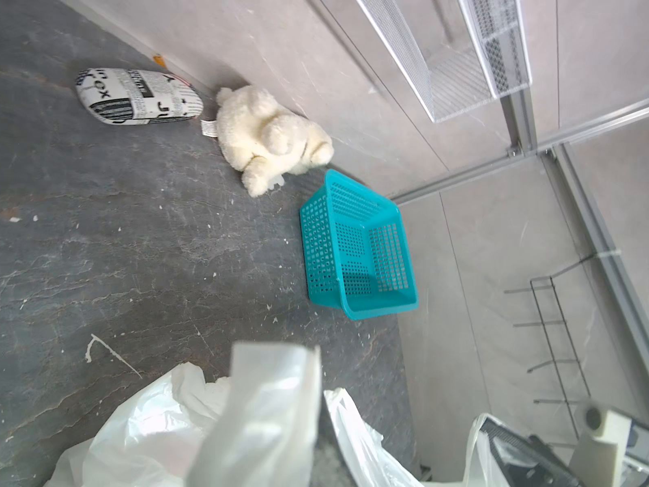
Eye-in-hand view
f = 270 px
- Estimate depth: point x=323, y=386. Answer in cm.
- 51.7 cm
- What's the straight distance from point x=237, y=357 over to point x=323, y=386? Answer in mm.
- 472 mm
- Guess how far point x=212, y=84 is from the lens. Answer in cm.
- 47.2 cm
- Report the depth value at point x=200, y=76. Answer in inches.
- 18.0 in
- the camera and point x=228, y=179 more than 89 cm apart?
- No
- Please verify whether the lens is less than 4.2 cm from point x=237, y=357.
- No
